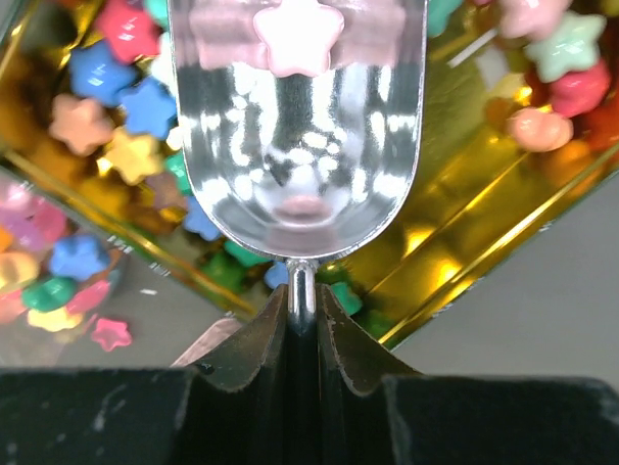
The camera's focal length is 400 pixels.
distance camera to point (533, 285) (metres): 0.214
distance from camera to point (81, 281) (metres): 0.179
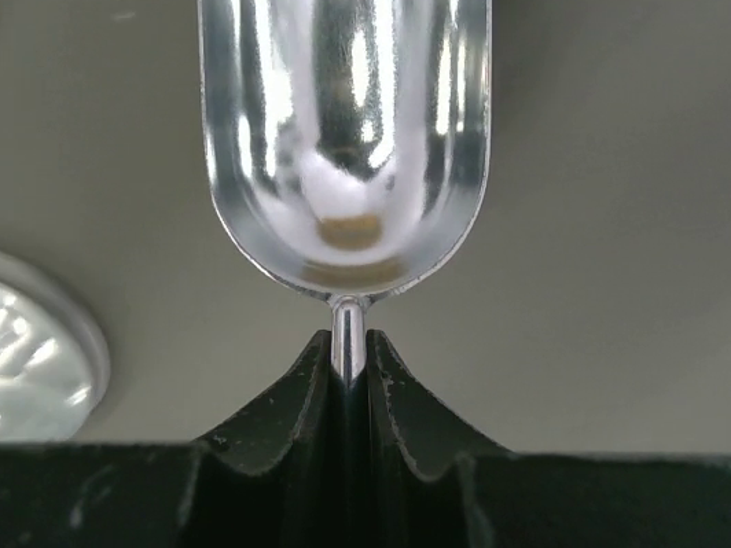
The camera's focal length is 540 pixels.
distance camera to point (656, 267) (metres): 0.185
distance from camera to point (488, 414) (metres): 0.218
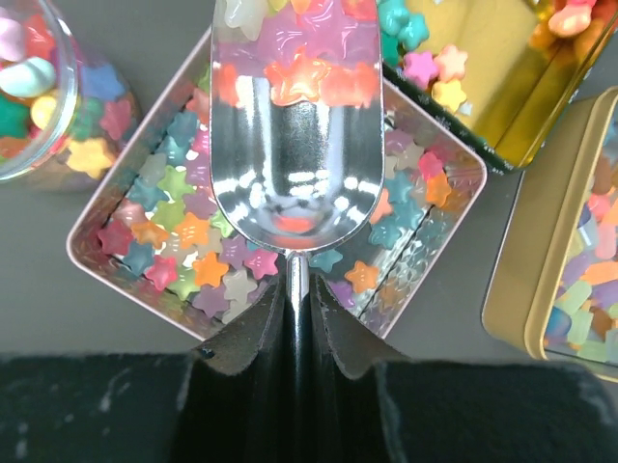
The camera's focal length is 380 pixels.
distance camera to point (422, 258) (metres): 0.238
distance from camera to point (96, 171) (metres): 0.206
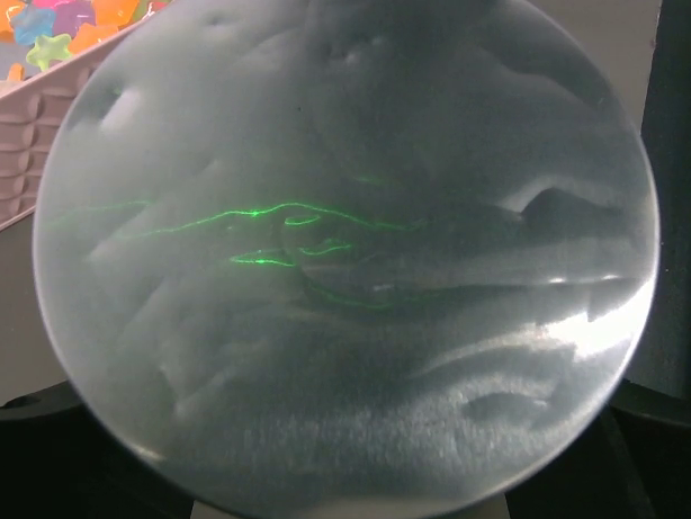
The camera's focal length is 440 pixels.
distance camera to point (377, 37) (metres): 0.066
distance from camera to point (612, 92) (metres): 0.063
